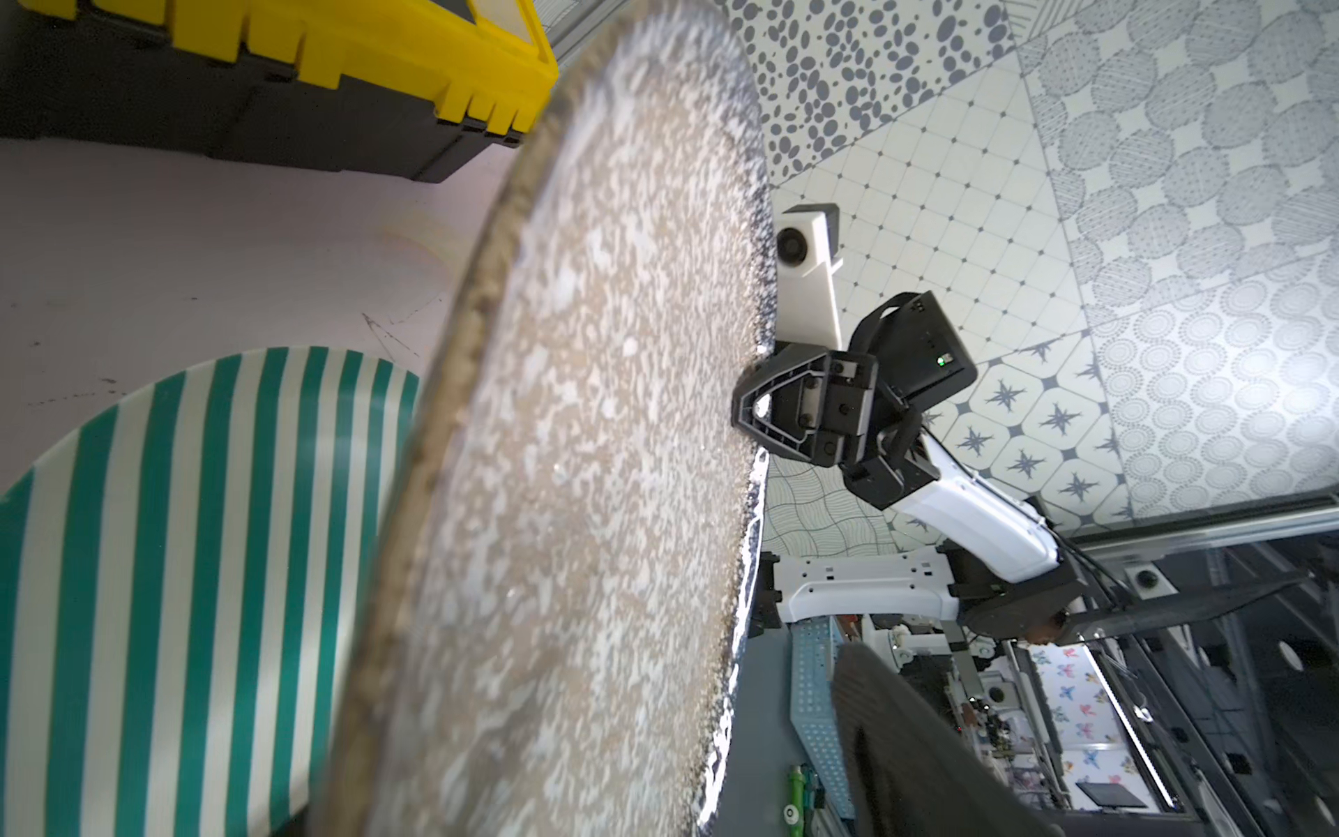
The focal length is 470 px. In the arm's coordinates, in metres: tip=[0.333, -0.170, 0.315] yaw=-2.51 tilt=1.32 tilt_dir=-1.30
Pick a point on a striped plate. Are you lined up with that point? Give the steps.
Striped plate: pixel (188, 527)
Going straight down, the gripper lands at: (207, 744)
Offset right in the image ≈ -0.053 m
Offset up in the image ≈ 0.070 m
Image right, in the arm's axes = (cos(yaw), sin(yaw)) = (cos(-2.51), sin(-2.51)) = (-0.807, -0.590)
Image up, in the arm's axes = (-sin(yaw), cos(yaw)) = (0.590, -0.807)
Move = offset right × image right + offset up × image up = -0.053 × (-0.807, -0.590) + 0.070 × (0.590, -0.807) = (0.084, -0.025) m
Target = tip + move = (0.333, -0.170) + (0.084, -0.025) = (0.417, -0.195) m
Distance to move = √(0.084² + (-0.025)²) = 0.088 m
Lined up (within 0.02 m)? 0.088 ≥ 0.02, so no
